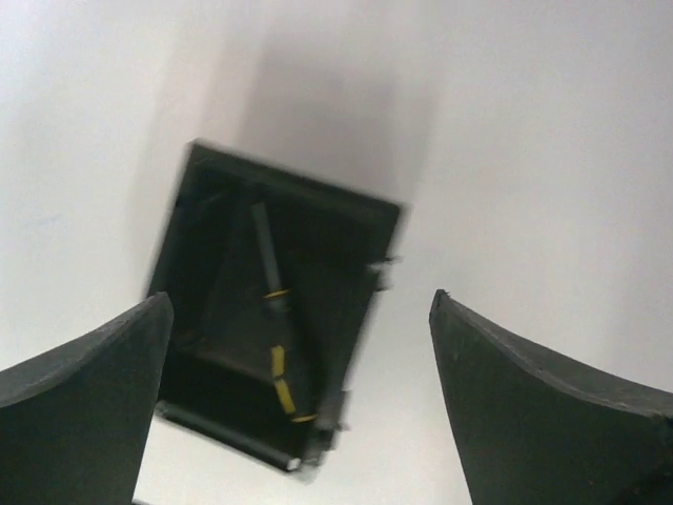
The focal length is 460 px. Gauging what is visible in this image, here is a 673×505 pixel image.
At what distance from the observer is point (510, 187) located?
289 millimetres

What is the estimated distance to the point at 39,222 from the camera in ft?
1.076

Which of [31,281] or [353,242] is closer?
[353,242]

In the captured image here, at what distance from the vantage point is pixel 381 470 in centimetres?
30.8

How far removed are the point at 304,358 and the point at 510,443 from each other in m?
0.221

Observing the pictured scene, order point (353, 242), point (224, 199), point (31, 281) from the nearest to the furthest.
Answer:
point (224, 199)
point (353, 242)
point (31, 281)

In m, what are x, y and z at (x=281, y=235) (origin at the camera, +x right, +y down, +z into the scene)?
(-0.038, -0.012, 0.305)

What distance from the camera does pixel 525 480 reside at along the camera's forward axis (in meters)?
0.085

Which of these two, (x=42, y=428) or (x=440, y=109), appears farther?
(x=440, y=109)

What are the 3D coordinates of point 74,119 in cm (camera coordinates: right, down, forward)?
(-19.4, -9.8, 32.0)

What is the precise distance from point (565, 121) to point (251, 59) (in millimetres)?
204

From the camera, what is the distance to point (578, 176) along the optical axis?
0.934 ft

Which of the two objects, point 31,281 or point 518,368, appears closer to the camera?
point 518,368

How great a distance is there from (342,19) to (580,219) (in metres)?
0.196

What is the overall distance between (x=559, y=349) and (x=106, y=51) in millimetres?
368

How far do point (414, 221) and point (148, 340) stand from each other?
0.676ft

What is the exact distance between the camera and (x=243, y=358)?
0.313 metres

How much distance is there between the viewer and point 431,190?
29.5 centimetres

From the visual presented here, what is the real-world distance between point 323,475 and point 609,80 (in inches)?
12.23

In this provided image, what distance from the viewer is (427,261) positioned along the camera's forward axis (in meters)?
0.297

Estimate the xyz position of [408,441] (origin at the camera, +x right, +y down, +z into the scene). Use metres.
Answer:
(0.047, 0.126, 0.305)

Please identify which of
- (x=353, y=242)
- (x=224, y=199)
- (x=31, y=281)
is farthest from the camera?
(x=31, y=281)

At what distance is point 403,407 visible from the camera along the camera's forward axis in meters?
0.304
